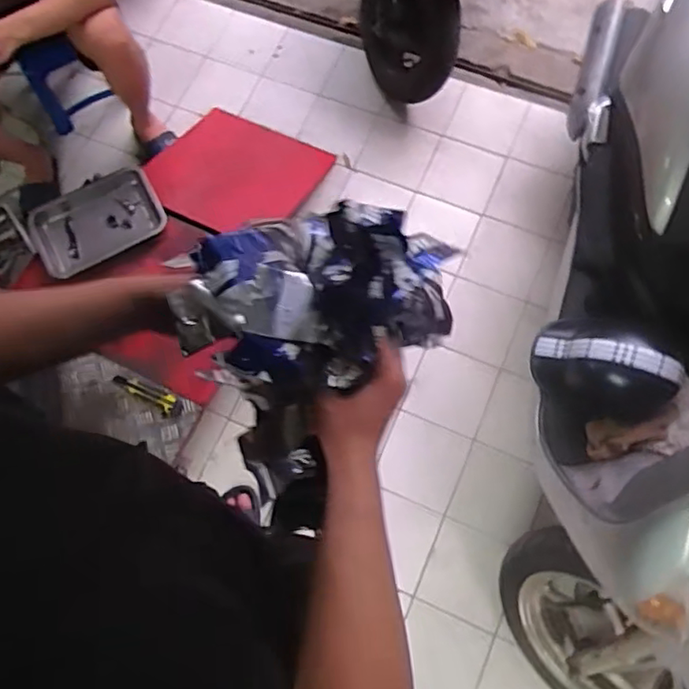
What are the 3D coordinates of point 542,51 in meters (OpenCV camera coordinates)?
(0.674, -0.996, 2.015)

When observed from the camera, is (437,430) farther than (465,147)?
No

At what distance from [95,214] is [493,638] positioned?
4.861 feet

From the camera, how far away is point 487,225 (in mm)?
1738

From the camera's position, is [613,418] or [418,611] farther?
[418,611]

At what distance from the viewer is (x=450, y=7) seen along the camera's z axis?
5.356ft

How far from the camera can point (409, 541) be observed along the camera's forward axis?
59.02 inches

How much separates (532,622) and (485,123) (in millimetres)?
1449

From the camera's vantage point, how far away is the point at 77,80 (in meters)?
2.00

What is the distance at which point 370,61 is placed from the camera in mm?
1858

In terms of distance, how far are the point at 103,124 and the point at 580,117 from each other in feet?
4.65

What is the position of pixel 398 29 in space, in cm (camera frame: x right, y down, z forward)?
(15.9, -92.9, 174.7)

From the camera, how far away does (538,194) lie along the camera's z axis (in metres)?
1.68

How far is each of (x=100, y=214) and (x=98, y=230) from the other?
45mm

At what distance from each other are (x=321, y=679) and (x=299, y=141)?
173.0 centimetres

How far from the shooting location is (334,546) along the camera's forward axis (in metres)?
0.48

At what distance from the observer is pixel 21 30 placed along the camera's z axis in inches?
49.80

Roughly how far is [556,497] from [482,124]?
1194mm

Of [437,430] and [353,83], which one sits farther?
[353,83]

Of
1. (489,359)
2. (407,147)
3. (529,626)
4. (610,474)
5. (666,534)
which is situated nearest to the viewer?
(666,534)

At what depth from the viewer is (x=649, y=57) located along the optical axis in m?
1.23

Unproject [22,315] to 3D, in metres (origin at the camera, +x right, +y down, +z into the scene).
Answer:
(-0.291, -0.026, 0.535)

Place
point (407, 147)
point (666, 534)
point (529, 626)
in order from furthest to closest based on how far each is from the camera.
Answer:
point (407, 147) → point (529, 626) → point (666, 534)
